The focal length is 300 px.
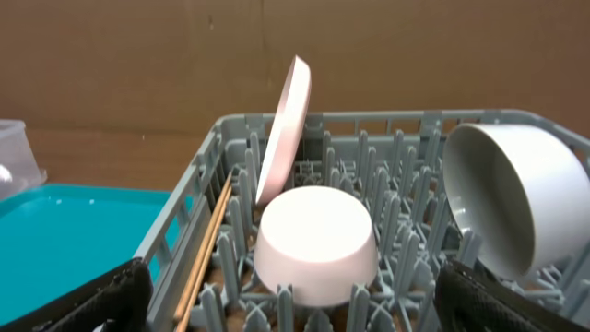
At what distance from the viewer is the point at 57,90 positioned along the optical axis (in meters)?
0.686

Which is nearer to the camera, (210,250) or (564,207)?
(564,207)

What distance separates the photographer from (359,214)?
0.877ft

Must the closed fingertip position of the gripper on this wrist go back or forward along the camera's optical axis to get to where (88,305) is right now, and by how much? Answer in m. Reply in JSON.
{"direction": "back", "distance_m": 0.027}

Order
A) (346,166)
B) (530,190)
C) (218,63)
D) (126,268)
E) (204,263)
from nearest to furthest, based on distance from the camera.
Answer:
1. (126,268)
2. (530,190)
3. (204,263)
4. (346,166)
5. (218,63)

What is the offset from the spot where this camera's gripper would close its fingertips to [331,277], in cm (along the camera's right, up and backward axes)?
(3.0, -5.1, -13.4)

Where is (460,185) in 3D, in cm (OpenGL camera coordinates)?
(15.2, -1.9, -26.9)

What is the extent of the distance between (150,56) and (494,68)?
647mm

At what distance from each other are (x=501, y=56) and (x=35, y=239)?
75.0cm

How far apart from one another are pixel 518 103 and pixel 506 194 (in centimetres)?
39.0

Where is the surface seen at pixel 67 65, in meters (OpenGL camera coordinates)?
(-0.490, 0.218, -0.647)

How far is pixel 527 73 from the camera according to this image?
50.9 centimetres

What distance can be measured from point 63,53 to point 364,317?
2.534 ft

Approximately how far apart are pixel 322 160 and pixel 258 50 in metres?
0.244

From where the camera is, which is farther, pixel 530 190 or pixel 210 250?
pixel 210 250

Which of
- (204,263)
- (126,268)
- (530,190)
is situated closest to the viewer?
(126,268)

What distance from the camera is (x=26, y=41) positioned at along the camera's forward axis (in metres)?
0.637

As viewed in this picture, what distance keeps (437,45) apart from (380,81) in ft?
0.358

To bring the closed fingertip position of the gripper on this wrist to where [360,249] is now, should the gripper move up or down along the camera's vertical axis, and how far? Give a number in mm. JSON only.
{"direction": "down", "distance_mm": 32}

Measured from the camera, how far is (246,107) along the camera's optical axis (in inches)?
24.53

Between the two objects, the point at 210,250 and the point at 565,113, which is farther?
the point at 565,113

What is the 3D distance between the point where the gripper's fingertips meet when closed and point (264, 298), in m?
0.209

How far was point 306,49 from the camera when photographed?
549 millimetres

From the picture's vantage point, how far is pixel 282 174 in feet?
0.994

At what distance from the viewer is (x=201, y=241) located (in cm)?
33.7

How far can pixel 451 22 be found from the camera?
1.610 ft

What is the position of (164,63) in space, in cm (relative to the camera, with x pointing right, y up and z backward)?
(-25.9, 20.6, -60.5)
